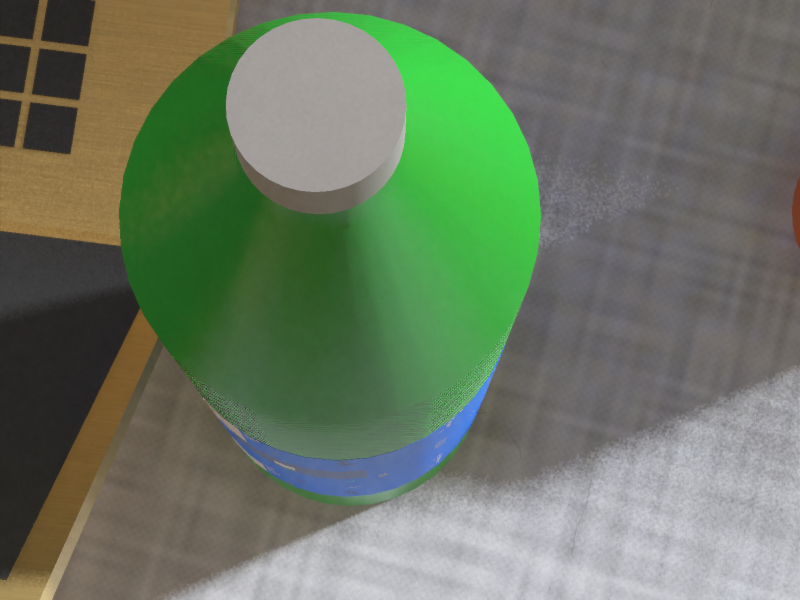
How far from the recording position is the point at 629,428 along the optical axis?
60.6 centimetres

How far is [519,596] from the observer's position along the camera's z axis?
59.5 centimetres

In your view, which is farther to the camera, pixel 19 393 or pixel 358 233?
pixel 19 393

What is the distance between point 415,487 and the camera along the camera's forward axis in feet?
1.955

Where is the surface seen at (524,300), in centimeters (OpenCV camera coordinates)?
(4.2, 0.0, 61.3)

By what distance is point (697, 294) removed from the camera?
614 millimetres

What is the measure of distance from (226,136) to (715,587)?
1.057 ft

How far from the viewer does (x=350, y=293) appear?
339mm

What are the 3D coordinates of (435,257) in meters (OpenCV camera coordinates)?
(0.007, -0.008, 0.345)

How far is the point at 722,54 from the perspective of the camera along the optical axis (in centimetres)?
63.0

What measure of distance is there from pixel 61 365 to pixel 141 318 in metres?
0.042

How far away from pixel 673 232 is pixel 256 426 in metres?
0.249

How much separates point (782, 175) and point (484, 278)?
0.942 feet

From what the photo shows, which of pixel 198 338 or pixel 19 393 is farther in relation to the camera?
pixel 19 393

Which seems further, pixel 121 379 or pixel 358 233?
pixel 121 379

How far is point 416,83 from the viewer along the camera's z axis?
1.134 ft

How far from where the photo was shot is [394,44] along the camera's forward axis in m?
0.364
